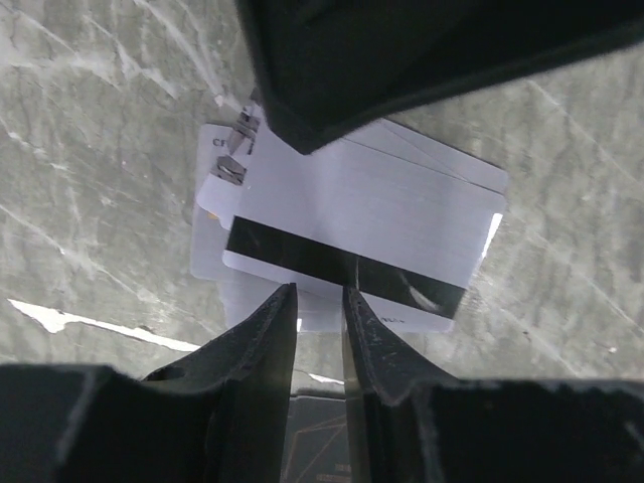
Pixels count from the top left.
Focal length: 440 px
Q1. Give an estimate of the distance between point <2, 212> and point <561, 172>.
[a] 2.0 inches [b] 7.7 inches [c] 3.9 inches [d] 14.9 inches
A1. b

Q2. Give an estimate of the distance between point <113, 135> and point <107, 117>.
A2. 0.2 inches

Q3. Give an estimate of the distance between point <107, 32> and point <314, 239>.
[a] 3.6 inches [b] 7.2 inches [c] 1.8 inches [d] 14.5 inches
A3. a

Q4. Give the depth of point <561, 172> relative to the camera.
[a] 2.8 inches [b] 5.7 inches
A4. b

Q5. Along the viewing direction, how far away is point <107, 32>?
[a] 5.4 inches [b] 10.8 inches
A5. a

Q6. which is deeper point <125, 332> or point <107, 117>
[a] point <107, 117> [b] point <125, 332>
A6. b

